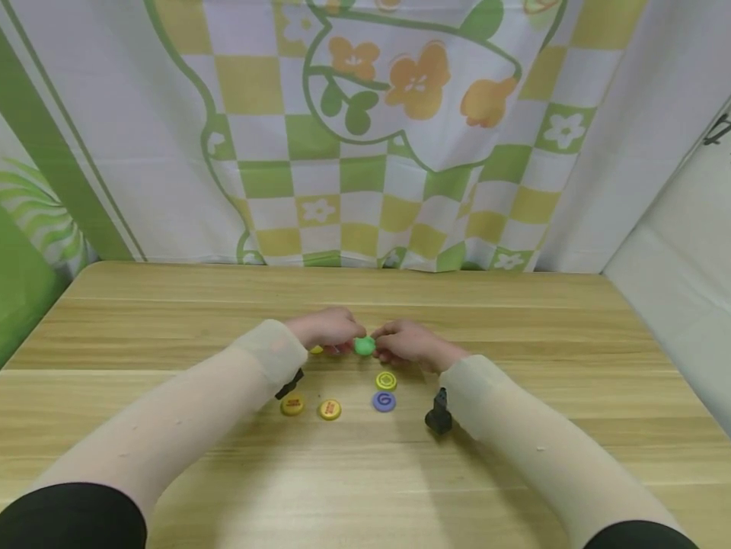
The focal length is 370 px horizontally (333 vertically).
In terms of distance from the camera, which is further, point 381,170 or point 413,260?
point 413,260

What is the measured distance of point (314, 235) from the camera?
670 mm

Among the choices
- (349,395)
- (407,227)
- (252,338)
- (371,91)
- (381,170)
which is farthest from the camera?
(407,227)

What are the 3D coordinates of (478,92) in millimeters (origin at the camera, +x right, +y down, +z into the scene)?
(139, -246, 445)

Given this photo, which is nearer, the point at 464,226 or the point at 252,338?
the point at 252,338

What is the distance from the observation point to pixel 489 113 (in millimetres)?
460

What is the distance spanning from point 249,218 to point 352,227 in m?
0.176

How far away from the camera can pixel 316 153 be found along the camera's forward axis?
537mm

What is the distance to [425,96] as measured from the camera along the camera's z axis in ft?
1.604

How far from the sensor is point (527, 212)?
2.038 ft

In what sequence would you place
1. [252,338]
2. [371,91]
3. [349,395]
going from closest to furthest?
[252,338], [371,91], [349,395]

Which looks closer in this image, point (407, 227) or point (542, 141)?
point (542, 141)

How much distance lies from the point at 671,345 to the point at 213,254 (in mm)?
824

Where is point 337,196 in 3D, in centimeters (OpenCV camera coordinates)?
(-4.5, -14.3, 61.1)

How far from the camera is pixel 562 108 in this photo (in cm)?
49.1

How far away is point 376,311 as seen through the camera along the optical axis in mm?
627

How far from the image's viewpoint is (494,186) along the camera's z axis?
60.4cm

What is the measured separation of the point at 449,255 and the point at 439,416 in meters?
0.358

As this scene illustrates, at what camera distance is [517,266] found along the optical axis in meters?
0.724

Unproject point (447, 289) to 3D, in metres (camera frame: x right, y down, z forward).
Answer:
(0.155, 0.032, 0.690)

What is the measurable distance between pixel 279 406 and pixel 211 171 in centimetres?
38.7

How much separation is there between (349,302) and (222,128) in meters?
0.348

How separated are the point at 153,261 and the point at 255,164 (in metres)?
0.324
